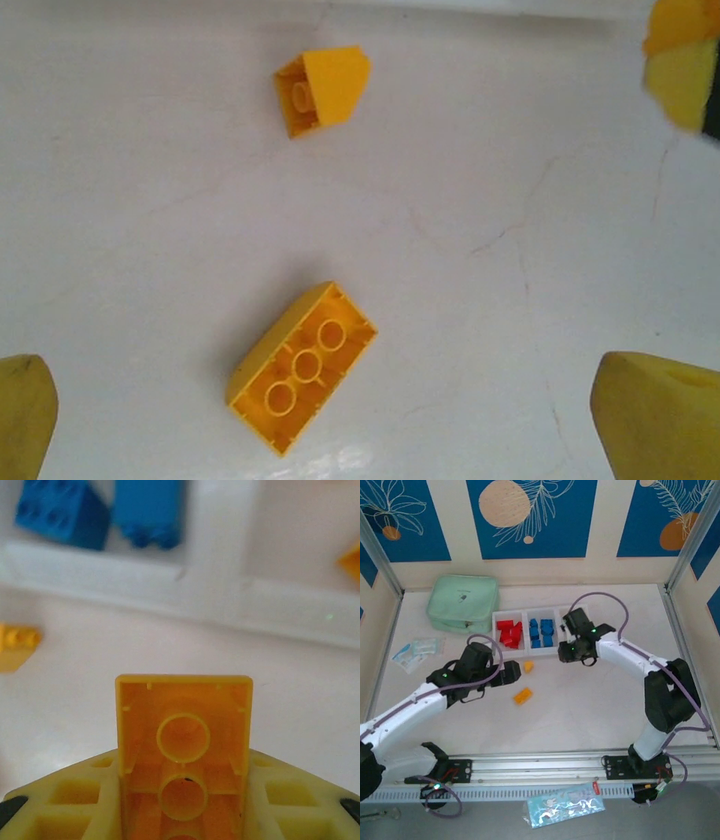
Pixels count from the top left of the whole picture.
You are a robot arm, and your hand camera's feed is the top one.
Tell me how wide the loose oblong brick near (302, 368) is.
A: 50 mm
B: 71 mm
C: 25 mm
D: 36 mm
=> D
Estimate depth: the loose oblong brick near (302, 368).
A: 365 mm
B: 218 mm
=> B
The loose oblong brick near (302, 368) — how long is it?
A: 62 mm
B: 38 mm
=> A
